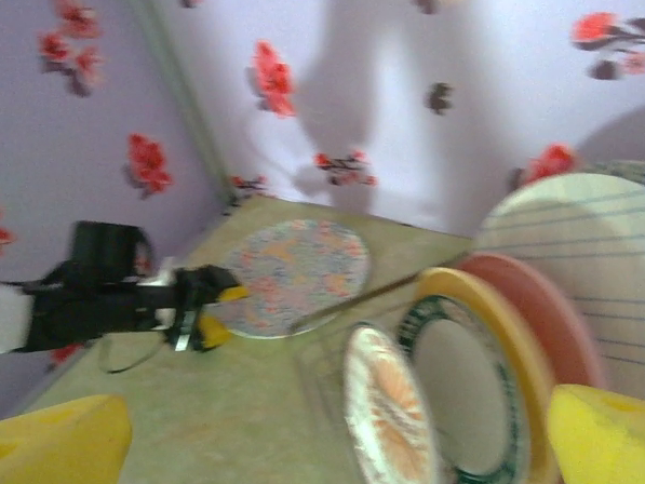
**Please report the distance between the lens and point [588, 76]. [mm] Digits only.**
419

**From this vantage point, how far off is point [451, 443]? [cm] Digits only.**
38.1

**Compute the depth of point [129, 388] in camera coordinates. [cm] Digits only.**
57.0

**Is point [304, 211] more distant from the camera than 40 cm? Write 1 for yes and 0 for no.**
1

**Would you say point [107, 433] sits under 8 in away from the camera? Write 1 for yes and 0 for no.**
1

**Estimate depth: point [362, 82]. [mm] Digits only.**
567

